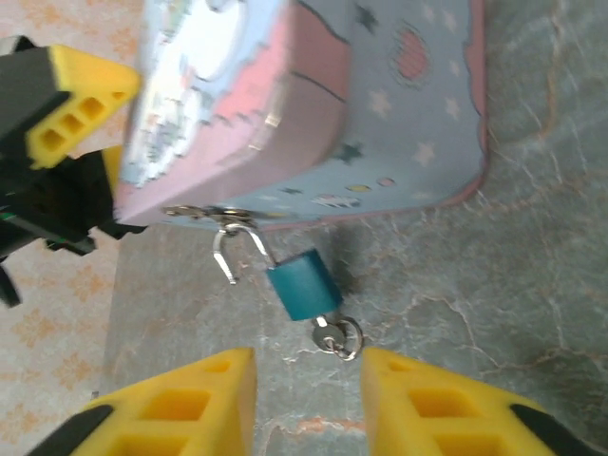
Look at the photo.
[request] What's the z-distance of the metal hasp located at (232, 216) from the camera? Tell me briefly.
[reply] Close to 14.5 cm.
[request] Let me know the depth of the spot at pixel (443, 238). Tell me briefly.
[reply] Maybe 12.0 cm.
[request] As seen in the photo, which lies farther from the camera: the shackle located at (239, 249) or the key located at (328, 329)? Tell me briefly.
[reply] That's the shackle.
[request] Where along the depth axis is the spot at pixel (217, 301), counting from the camera? Tell me briefly.
[reply] Approximately 25.6 cm.
[request] Judging by depth only, is the spot at pixel (228, 199) nearer to the viewer than the spot at pixel (103, 170)? Reply YES or NO.
[reply] YES
[request] Estimate the distance from the camera to the spot at pixel (298, 362). Tell me briefly.
[reply] Roughly 17.3 cm from the viewpoint.
